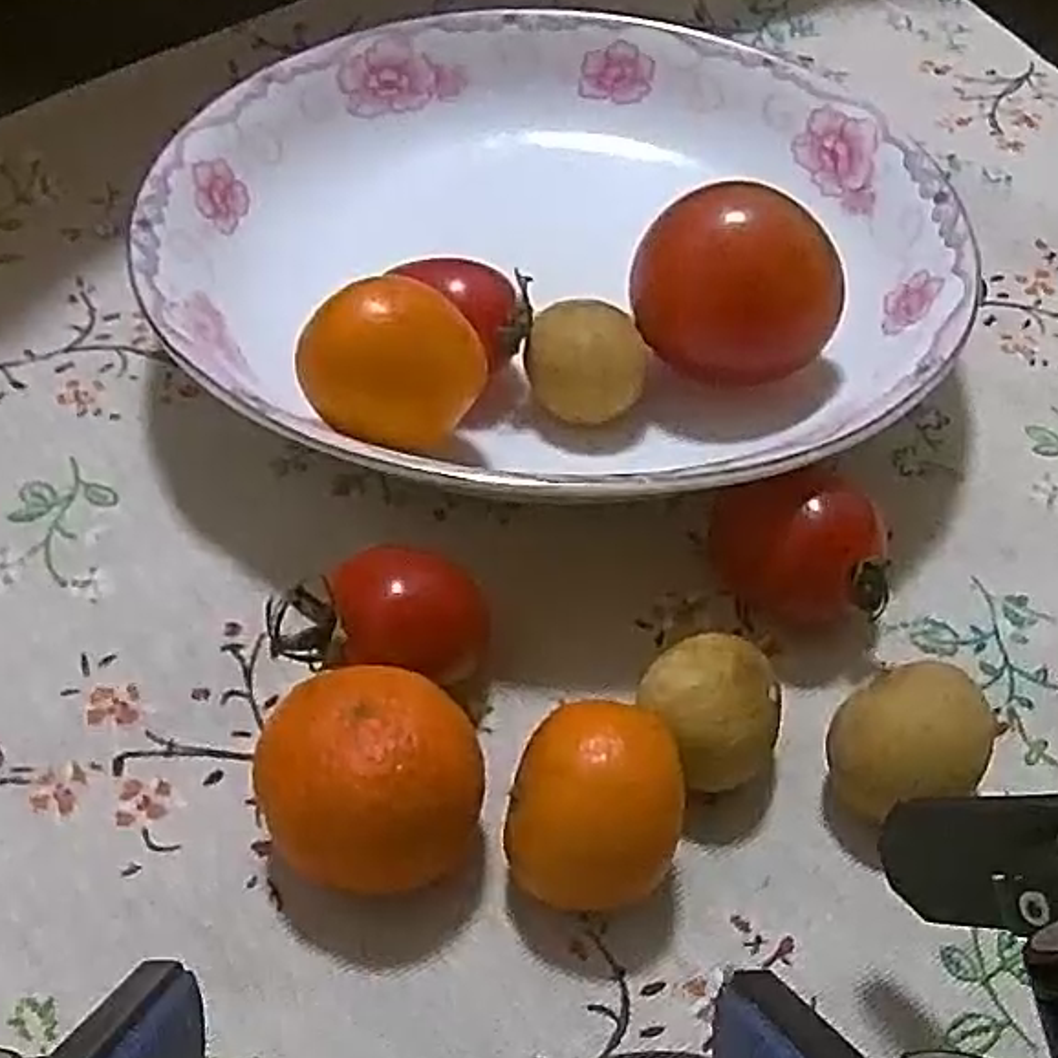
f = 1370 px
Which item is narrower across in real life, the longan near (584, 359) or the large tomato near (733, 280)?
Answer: longan
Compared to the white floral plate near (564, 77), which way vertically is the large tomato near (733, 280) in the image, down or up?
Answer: down
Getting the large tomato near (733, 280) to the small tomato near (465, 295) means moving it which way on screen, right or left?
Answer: left
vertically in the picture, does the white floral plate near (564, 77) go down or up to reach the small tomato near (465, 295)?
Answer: down
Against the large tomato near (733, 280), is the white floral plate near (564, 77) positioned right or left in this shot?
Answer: left
